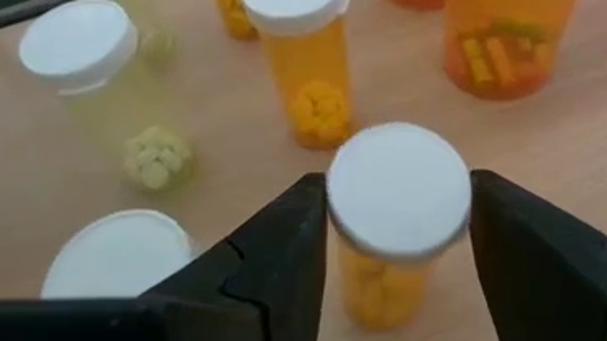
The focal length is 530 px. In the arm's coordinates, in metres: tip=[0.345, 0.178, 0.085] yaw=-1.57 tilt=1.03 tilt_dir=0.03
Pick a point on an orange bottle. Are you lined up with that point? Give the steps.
Orange bottle: pixel (389, 233)
Where the gripper would land if it went straight down: (397, 196)
Gap right in the image ≈ -0.003 m
Gap up in the image ≈ -0.015 m
Image right, in the arm's axes = (cos(yaw), sin(yaw)) = (cos(-1.57), sin(-1.57)) = (0.001, -1.000)
Image up, in the arm's axes = (-sin(yaw), cos(yaw)) = (1.000, 0.001)
Move = gap right × image right + gap up × image up = -0.003 × (0.001, -1.000) + (-0.015) × (1.000, 0.001) = (-0.015, 0.003) m
Target = tip + move = (0.345, 0.178) + (-0.015, 0.003) = (0.330, 0.181) m
Distance to move = √((-0.015)² + 0.003²) = 0.015 m
Lined up (within 0.02 m)? 0.015 < 0.02, so yes
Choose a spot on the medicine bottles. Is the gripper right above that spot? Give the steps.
Medicine bottles: pixel (309, 50)
Where the gripper would land if it went straight down: (397, 196)
Gap right in the image ≈ -0.021 m
Gap up in the image ≈ 0.046 m
Image right, in the arm's axes = (cos(yaw), sin(yaw)) = (cos(-1.57), sin(-1.57)) = (0.001, -1.000)
Image up, in the arm's axes = (-sin(yaw), cos(yaw)) = (1.000, 0.001)
Move = gap right × image right + gap up × image up = -0.021 × (0.001, -1.000) + 0.046 × (1.000, 0.001) = (0.046, 0.021) m
Target = tip + move = (0.345, 0.178) + (0.046, 0.021) = (0.391, 0.199) m
Distance to move = √(0.046² + 0.021²) = 0.051 m
Lined up (within 0.02 m)? 0.051 ≥ 0.02, so no
